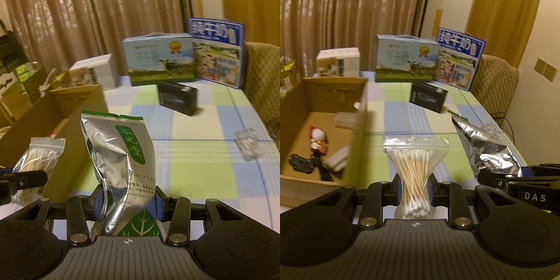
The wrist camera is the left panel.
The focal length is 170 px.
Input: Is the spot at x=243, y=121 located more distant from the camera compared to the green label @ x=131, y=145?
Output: Yes
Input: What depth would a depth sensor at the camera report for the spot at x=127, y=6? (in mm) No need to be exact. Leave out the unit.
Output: 1135
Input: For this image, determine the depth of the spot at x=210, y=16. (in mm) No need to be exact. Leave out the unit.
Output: 664
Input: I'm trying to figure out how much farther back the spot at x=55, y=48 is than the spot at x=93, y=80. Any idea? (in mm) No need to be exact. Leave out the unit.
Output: 761
